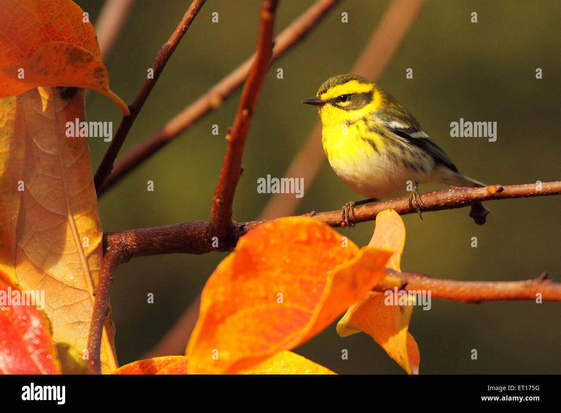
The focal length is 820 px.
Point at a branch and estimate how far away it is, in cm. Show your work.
Pixel: (102, 306)
Endpoints: (91, 371), (112, 246)
Size in the image = √((112 - 91)² + (371 - 246)²) = 127 px
Real size ≈ 5.8 cm
Depth = focal length · real size / size in the image = 820 · 5.8 / 127 = 37.4 cm
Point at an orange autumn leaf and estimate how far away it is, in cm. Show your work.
Pixel: (265, 366)
Endpoints: (111, 373), (335, 373)
Size in the image = 335 - 111 = 224 px
Real size ≈ 9.8 cm
Depth = focal length · real size / size in the image = 820 · 9.8 / 224 = 35.9 cm
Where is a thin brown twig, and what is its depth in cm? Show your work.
Pixel: (201, 246)
Endpoints: (104, 246), (558, 182)
Size in the image = √((558 - 104)² + (246 - 182)²) = 458 px
Real size ≈ 25.2 cm
Depth = focal length · real size / size in the image = 820 · 25.2 / 458 = 45.1 cm
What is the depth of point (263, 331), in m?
0.33
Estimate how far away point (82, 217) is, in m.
0.42
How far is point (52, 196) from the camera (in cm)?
41.5
